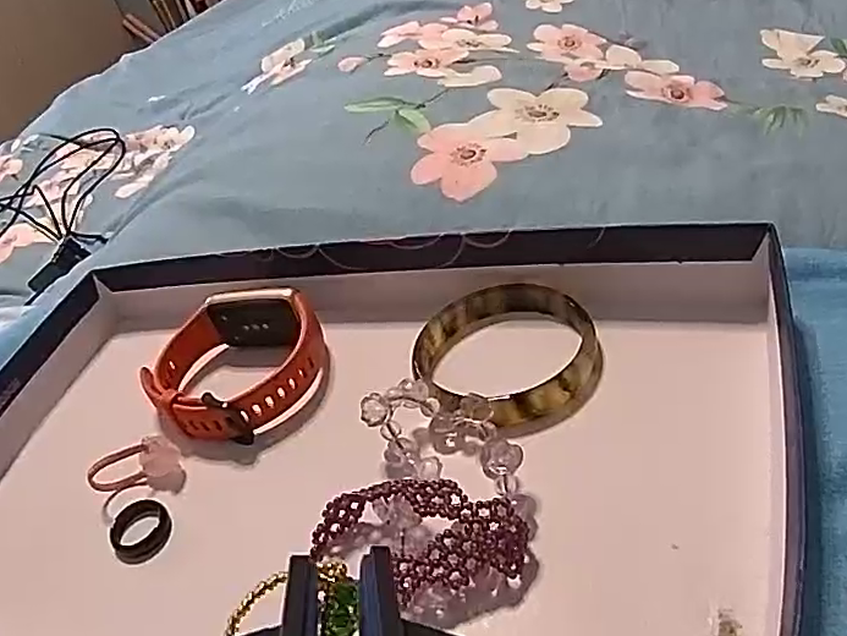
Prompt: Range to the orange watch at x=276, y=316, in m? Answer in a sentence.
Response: The distance from the camera to the orange watch at x=276, y=316 is 0.282 meters.

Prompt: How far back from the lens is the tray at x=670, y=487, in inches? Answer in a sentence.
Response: Along the camera's viewing axis, the tray at x=670, y=487 is 7.4 inches out.

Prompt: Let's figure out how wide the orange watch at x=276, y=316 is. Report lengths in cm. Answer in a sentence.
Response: The breadth of the orange watch at x=276, y=316 is about 6.6 centimeters.

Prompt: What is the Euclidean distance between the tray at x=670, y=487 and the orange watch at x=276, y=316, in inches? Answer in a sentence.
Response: The segment joining the tray at x=670, y=487 and the orange watch at x=276, y=316 has a length of 6.2 inches.

